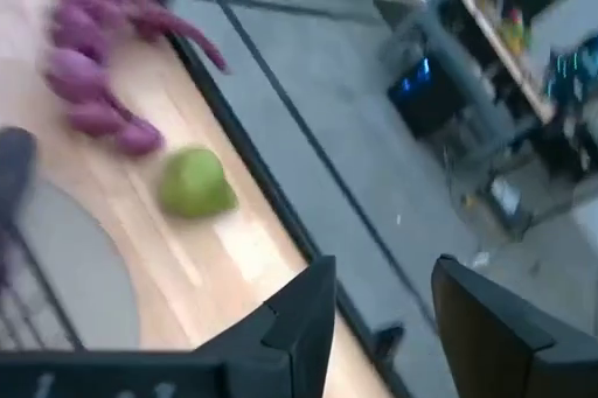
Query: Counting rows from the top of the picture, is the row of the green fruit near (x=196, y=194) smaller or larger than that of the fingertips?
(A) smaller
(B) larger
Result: (A) smaller
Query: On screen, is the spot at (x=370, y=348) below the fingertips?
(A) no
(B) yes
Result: (B) yes
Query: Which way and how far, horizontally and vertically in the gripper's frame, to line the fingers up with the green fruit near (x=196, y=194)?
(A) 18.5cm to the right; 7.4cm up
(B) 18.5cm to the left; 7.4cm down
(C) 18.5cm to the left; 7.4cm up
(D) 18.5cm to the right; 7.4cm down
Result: (B) 18.5cm to the left; 7.4cm down
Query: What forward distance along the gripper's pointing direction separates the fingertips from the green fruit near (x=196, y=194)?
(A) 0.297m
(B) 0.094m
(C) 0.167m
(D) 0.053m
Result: (A) 0.297m
